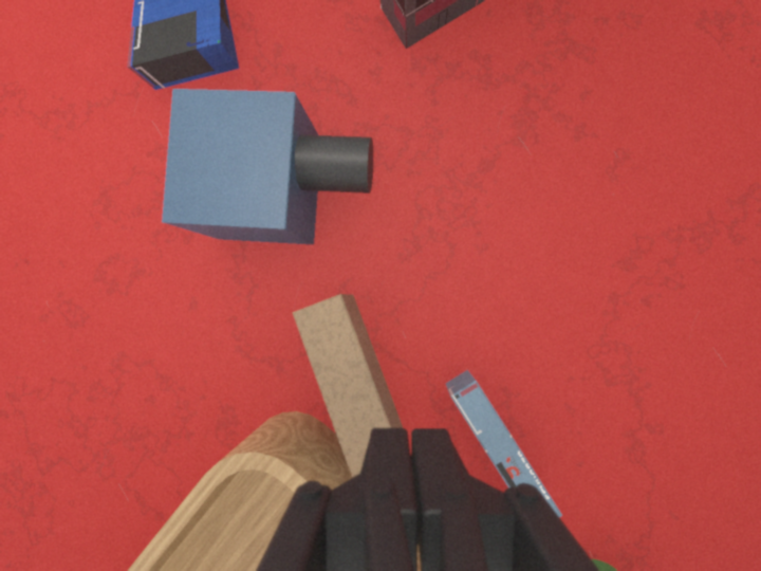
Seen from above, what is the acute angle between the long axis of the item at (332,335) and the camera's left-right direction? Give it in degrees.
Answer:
Around 69°.
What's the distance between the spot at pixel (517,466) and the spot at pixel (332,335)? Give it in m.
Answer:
Around 0.111 m.
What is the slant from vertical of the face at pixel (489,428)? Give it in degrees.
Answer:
Around 90°.
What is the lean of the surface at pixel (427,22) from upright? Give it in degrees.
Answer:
Around 0°.
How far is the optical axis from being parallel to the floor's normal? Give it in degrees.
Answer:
Around 5°.
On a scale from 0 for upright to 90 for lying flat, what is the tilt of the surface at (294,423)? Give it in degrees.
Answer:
Around 0°.
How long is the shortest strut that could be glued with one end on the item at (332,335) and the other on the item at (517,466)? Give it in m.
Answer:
Around 0.032 m.
